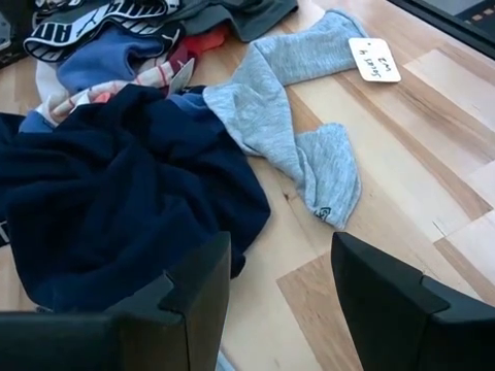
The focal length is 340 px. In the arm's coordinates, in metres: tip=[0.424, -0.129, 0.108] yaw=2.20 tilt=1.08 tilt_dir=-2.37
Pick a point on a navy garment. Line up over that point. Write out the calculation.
Navy garment: at (105, 196)
Going straight down, the gripper lands at: (319, 335)
Error right in the image ~ -0.111 m
Error up in the image ~ 0.071 m
Image right, in the arm's axes = (cos(yaw), sin(yaw)) = (cos(2.20), sin(2.20)) = (-0.589, 0.808)
Image up, in the arm's axes = (-sin(yaw), cos(yaw)) = (-0.808, -0.589)
Move = error right * image right + error up * image up = -0.111 * (-0.589, 0.808) + 0.071 * (-0.808, -0.589) = (0.008, -0.132) m
Target = tip + move = (0.424, -0.129) + (0.008, -0.132) = (0.432, -0.261) m
Length of the move = sqrt(0.008**2 + (-0.132)**2) = 0.132 m
Already lined up (within 0.02 m)? 0.132 >= 0.02, so no
